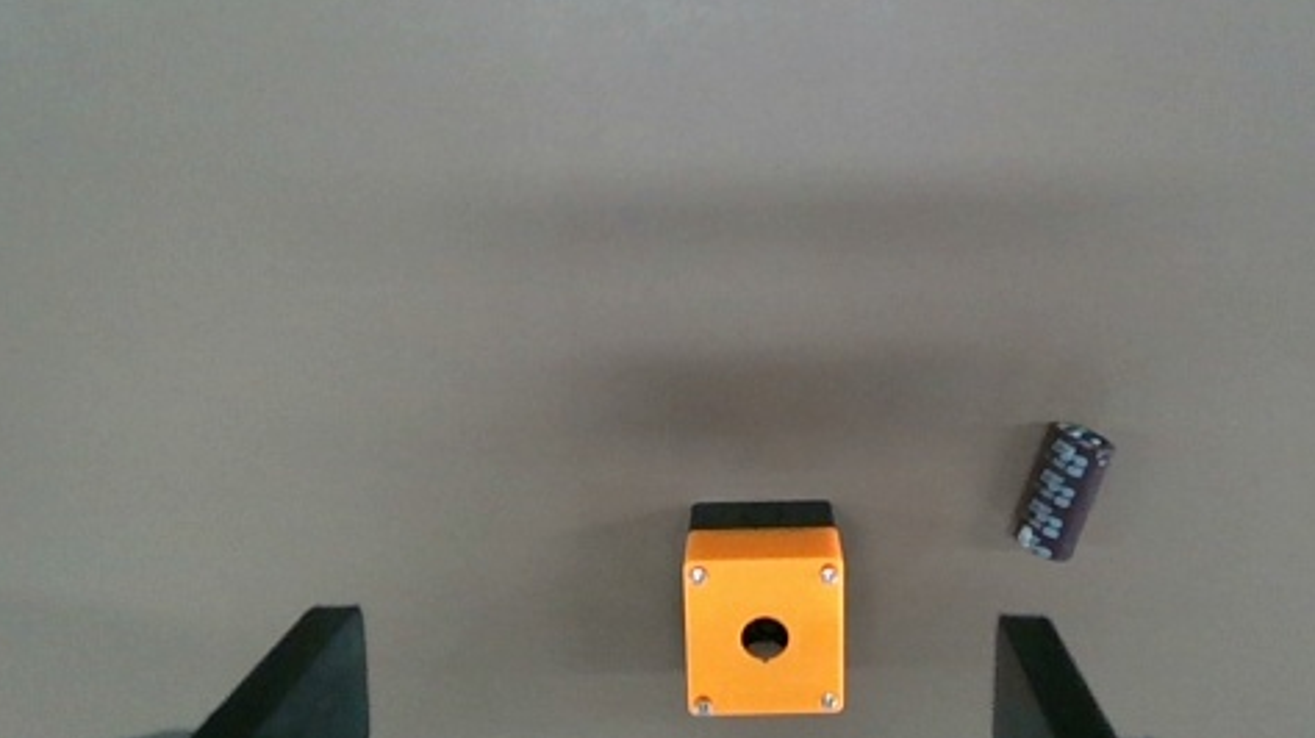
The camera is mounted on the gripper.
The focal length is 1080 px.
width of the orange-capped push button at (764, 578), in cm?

7.0

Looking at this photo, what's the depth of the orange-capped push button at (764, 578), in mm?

483

